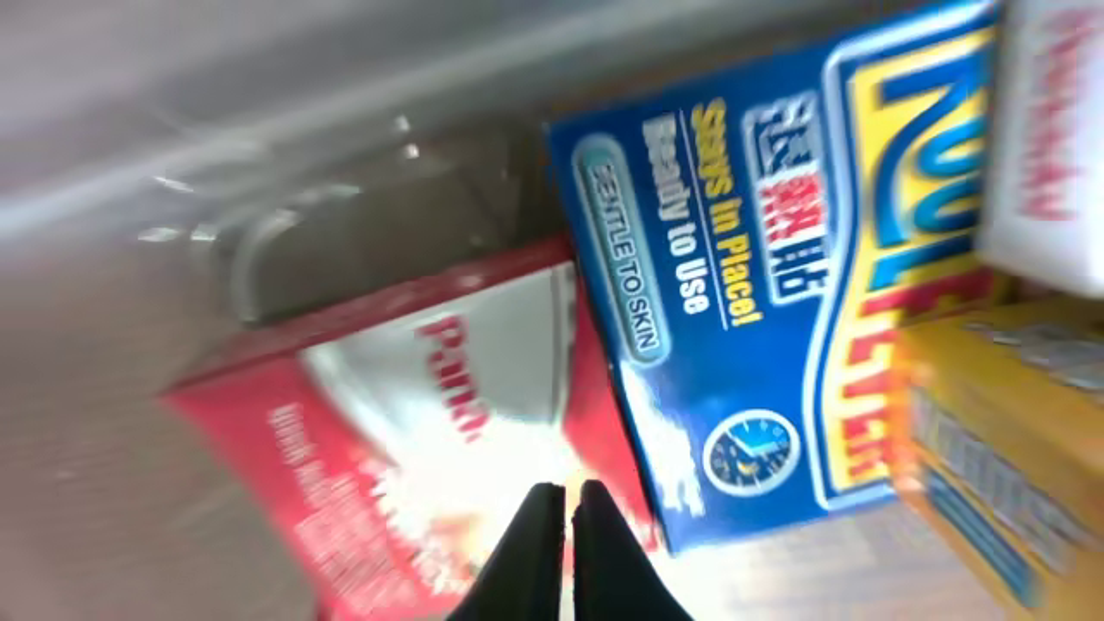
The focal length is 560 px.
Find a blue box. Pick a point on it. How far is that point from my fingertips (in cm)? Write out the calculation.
Where the fingertips would meet: at (550, 508), depth ~ 9.5 cm
Blue box: at (768, 187), depth ~ 10.0 cm
Ahead = object depth - fingertip depth = 10.0 - 9.5 = 0.5 cm
Right of the fingertips ~ 3.9 cm
Down from the fingertips ~ -5.6 cm
Straight-line distance = sqrt(ahead**2 + right**2 + down**2) = sqrt(0.5**2 + 3.9**2 + (-5.6)**2) = 6.8 cm
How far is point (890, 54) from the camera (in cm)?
9.3
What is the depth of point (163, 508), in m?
0.16
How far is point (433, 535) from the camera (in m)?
0.12
